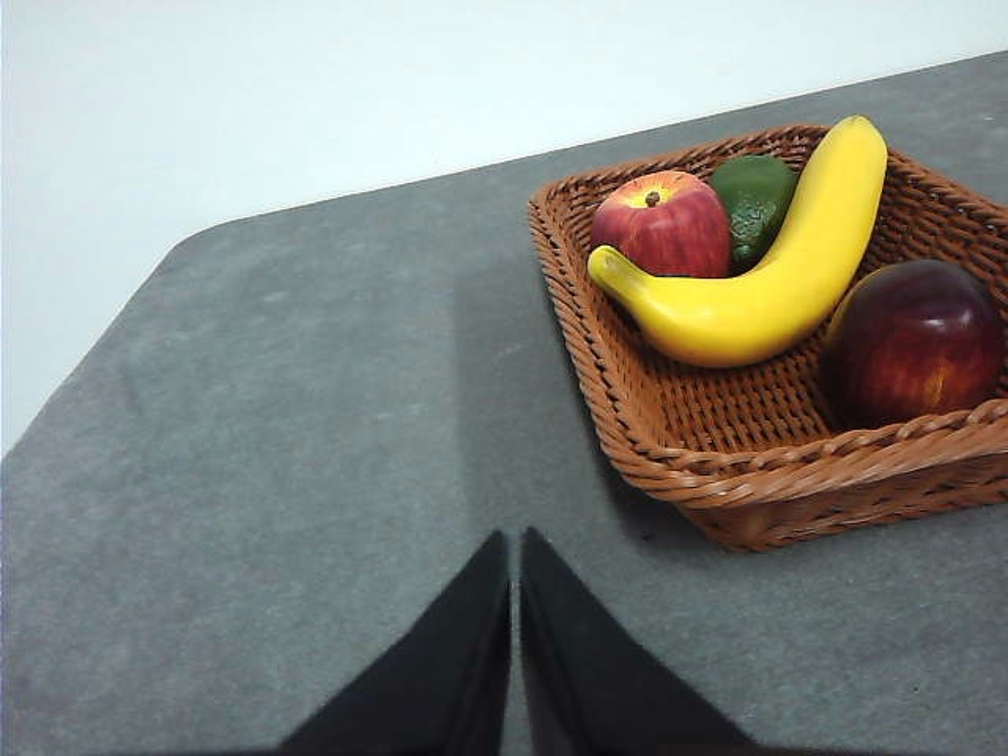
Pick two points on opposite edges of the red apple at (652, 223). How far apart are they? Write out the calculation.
Actual size ≈ 6.5 cm
Edges: (592, 223), (728, 223)
Size in the image = 728 − 592 = 136 px
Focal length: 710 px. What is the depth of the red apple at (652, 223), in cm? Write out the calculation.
Depth = focal length × actual size ÷ size in the image = 710 × 6.5 ÷ 136 = 33.9 cm
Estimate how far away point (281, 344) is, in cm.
46.7
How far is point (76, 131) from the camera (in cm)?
63.9
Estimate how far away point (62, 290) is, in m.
0.713
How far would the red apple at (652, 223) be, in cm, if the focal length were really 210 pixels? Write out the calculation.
Depth = focal length × actual size ÷ size in the image = 210 × 6.5 ÷ 136 = 10.0 cm
